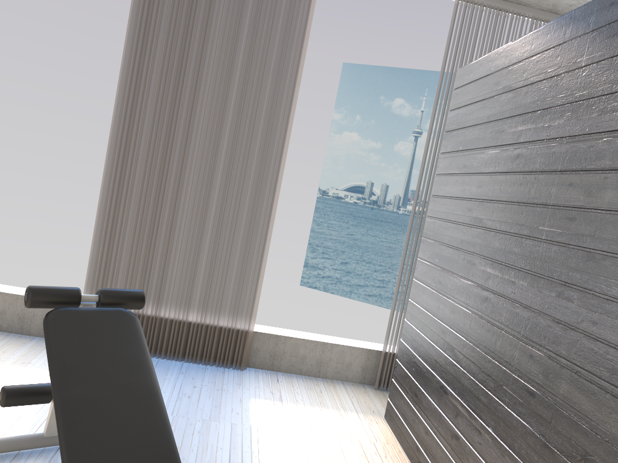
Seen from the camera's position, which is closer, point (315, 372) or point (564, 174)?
point (564, 174)

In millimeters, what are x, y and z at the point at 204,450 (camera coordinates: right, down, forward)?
(-486, 1022, 2500)

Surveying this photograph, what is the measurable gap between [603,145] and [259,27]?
7.72 feet

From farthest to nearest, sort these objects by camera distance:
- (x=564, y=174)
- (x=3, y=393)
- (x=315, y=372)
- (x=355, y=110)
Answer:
1. (x=355, y=110)
2. (x=315, y=372)
3. (x=3, y=393)
4. (x=564, y=174)

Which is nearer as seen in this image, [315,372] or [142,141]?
[142,141]

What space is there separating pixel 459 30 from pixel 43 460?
339 cm

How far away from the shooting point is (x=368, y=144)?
1322 inches

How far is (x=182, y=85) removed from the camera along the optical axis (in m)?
3.40

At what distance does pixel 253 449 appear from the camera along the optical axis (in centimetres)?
259

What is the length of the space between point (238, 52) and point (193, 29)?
310 millimetres

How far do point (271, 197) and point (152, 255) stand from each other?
2.84 feet

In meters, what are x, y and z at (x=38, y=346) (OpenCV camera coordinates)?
(-1.69, 0.72, 3.35)

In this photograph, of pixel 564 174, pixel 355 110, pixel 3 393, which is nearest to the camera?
pixel 564 174

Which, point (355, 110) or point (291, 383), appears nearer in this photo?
point (291, 383)

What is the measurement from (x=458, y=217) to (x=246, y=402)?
1.60 meters

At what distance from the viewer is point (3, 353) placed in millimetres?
3147

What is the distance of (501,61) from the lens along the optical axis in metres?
2.56

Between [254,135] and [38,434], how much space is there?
2.08 metres

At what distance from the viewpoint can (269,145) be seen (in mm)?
3499

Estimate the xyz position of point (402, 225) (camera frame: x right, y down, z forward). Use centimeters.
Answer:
(570, -35, 3272)

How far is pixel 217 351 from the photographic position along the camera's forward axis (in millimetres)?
3629

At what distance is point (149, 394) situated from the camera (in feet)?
6.04

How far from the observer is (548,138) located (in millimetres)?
2043
